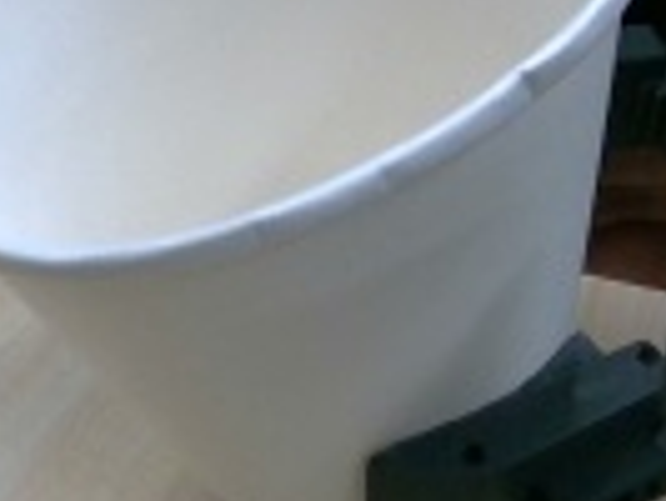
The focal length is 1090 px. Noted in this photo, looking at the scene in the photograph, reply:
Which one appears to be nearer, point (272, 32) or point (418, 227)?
point (418, 227)

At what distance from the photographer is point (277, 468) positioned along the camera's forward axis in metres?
0.137

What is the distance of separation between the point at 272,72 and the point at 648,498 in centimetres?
7.5

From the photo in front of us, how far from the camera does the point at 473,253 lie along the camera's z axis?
0.376 feet

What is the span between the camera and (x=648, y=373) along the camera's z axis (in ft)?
0.470

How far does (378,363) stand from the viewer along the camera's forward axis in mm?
121

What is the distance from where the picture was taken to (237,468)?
0.457 ft

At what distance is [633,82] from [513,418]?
82 mm

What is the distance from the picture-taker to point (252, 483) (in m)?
0.142

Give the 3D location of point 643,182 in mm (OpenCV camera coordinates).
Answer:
(60, -14, 225)

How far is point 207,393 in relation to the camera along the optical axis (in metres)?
0.122

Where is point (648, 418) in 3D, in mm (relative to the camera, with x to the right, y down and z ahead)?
(38, 20, 143)

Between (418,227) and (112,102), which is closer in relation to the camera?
(418,227)

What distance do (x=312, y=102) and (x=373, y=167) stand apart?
0.062m

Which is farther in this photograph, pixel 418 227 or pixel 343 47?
pixel 343 47

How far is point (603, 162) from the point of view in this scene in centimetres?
22.2

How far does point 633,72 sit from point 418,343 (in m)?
0.094

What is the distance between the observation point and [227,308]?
0.107 meters

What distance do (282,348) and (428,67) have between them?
5.6 cm

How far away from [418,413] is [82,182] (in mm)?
53

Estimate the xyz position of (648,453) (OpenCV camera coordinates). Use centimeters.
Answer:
(3.8, 2.5, 14.5)
